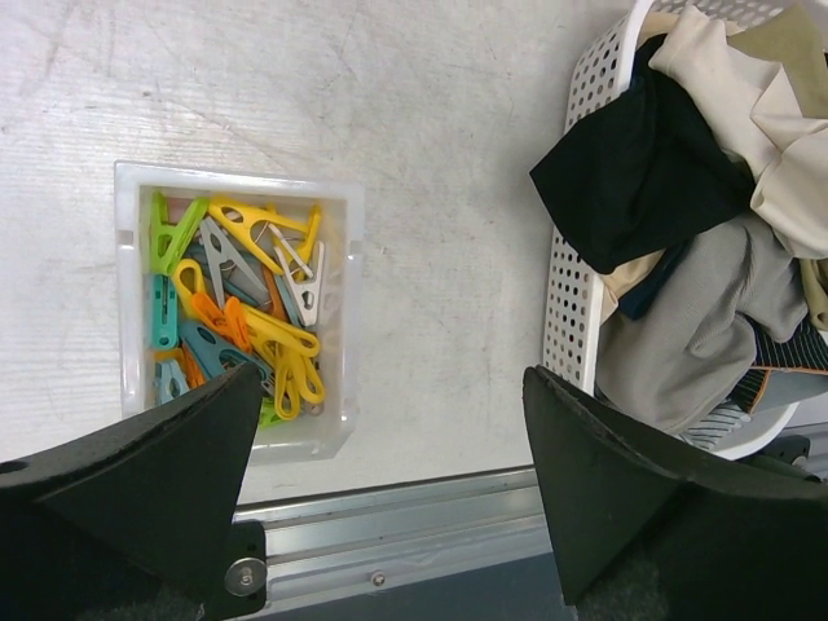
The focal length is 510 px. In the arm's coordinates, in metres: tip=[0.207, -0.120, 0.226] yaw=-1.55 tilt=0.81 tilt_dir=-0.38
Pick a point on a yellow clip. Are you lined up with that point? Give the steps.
Yellow clip: pixel (185, 265)
Going straight down, the gripper lands at: (296, 301)
Offset right in the picture ≈ -0.063 m
Offset up in the picture ≈ 0.023 m
Picture right, in the arm's axes = (cos(yaw), sin(yaw)) = (cos(-1.55), sin(-1.55)) = (0.021, -1.000)
Picture up, in the arm's axes = (-sin(yaw), cos(yaw)) = (1.000, 0.021)
Move = offset right · picture right + offset up · picture up = -0.063 · (0.021, -1.000) + 0.023 · (1.000, 0.021) = (0.022, 0.063) m
Goal = tip + move = (0.207, -0.120) + (0.022, 0.063) = (0.229, -0.057) m
Length of the move = √(0.022² + 0.063²) = 0.067 m
Lined up (within 0.02 m)? 0.067 ≥ 0.02, so no
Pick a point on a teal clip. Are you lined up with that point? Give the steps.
Teal clip: pixel (164, 298)
Going straight down, the gripper lands at: (296, 301)
Offset right in the picture ≈ -0.074 m
Offset up in the picture ≈ 0.006 m
Picture right, in the arm's axes = (cos(yaw), sin(yaw)) = (cos(-1.55), sin(-1.55)) = (0.021, -1.000)
Picture up, in the arm's axes = (-sin(yaw), cos(yaw)) = (1.000, 0.021)
Move = offset right · picture right + offset up · picture up = -0.074 · (0.021, -1.000) + 0.006 · (1.000, 0.021) = (0.004, 0.074) m
Goal = tip + move = (0.207, -0.120) + (0.004, 0.074) = (0.211, -0.046) m
Length of the move = √(0.004² + 0.074²) = 0.074 m
Lined up (within 0.02 m)? 0.074 ≥ 0.02, so no
